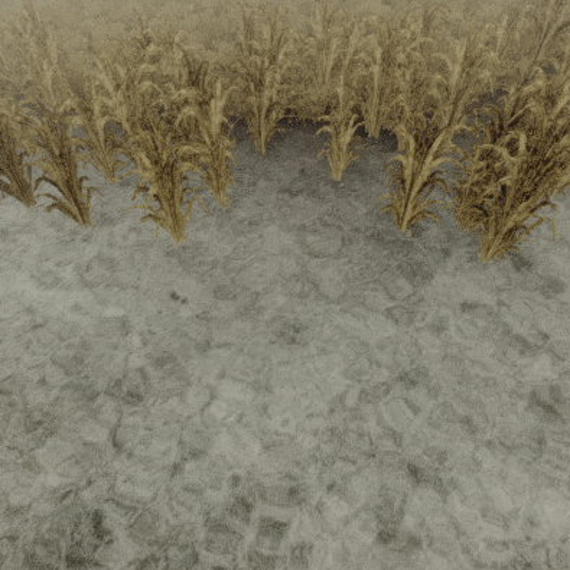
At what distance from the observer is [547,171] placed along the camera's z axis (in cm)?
612

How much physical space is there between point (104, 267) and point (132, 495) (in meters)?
2.88

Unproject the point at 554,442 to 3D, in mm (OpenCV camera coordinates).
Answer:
(2398, 1372, 4863)

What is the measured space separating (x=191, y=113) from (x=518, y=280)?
4.59 meters

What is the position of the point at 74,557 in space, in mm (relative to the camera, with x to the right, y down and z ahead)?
(-1804, 2274, 4048)

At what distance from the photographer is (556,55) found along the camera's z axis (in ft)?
28.1

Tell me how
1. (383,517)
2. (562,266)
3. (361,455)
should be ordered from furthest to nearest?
(562,266), (361,455), (383,517)

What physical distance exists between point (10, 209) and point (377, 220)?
561cm

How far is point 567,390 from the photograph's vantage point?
5182mm

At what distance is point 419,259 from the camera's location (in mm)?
6196

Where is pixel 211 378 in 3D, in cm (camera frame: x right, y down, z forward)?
(-82, 98, 508)

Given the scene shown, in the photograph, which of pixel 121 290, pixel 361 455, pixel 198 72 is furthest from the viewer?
pixel 198 72

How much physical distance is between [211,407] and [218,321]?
41.0 inches

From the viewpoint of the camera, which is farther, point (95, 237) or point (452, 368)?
point (95, 237)

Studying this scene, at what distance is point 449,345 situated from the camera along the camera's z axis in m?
5.44

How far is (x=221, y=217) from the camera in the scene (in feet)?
21.8

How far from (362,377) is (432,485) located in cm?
109

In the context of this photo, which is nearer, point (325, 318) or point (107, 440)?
point (107, 440)

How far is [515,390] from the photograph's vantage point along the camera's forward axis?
5.16 m

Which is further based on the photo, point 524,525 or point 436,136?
point 436,136

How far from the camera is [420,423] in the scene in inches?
193

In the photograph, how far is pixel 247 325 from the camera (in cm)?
551

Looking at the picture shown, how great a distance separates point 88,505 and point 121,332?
181 centimetres
